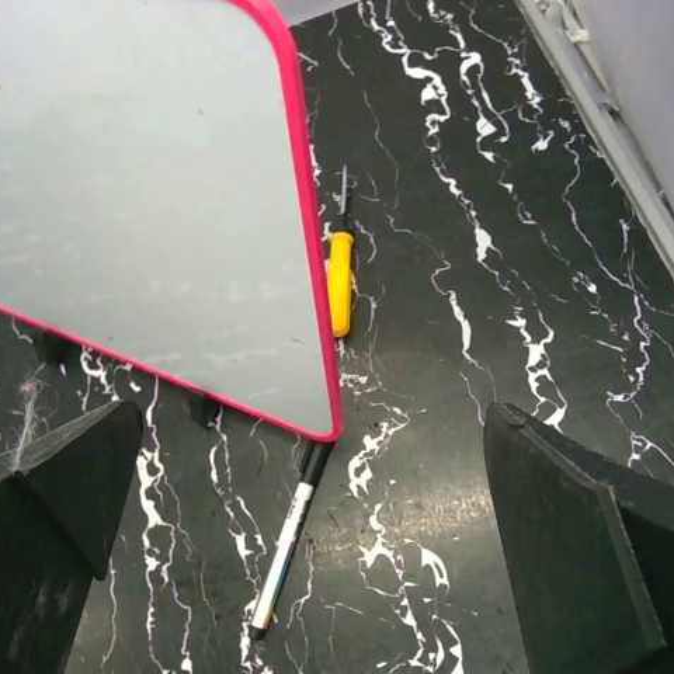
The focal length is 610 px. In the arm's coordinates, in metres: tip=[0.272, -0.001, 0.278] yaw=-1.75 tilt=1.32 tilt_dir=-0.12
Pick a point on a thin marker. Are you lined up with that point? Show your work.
Thin marker: pixel (288, 534)
Where the gripper would land if it went straight down: (419, 542)
Error right in the picture: about -0.084 m
Error up in the picture: about 0.007 m
Picture right, in the arm's axes = (cos(yaw), sin(yaw)) = (cos(-1.75), sin(-1.75)) = (-0.178, -0.984)
Picture up, in the arm's axes = (-sin(yaw), cos(yaw)) = (0.984, -0.178)
Move = error right * picture right + error up * picture up = -0.084 * (-0.178, -0.984) + 0.007 * (0.984, -0.178) = (0.022, 0.081) m
New position = tip + move = (0.272, -0.001) + (0.022, 0.081) = (0.294, 0.080) m
Length of the move = sqrt(0.022^2 + 0.081^2) = 0.084 m
Lined up (within 0.02 m)? 0.084 >= 0.02, so no
